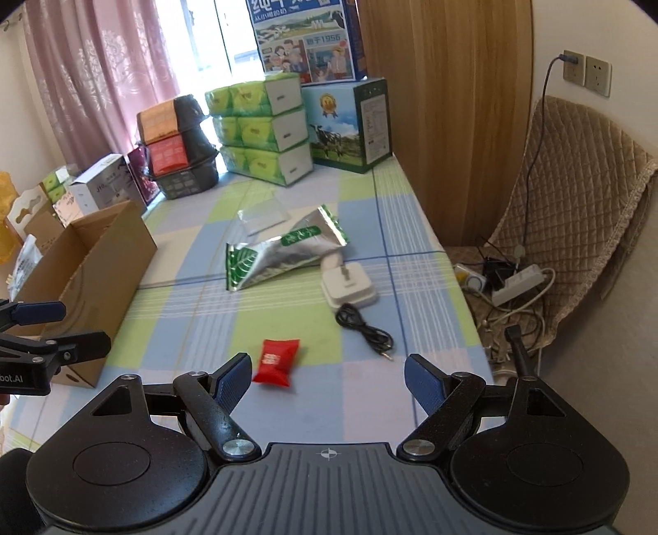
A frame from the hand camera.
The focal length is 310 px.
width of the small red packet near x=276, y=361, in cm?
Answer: 4 cm
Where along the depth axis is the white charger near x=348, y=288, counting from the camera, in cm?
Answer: I'd say 39 cm.
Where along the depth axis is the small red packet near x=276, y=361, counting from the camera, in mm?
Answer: 332 mm.
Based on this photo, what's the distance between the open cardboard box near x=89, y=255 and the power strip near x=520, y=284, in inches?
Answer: Approximately 36 in.
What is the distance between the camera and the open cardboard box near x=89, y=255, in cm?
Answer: Its depth is about 37 cm.
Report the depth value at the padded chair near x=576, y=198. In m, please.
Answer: I'd say 0.52 m.
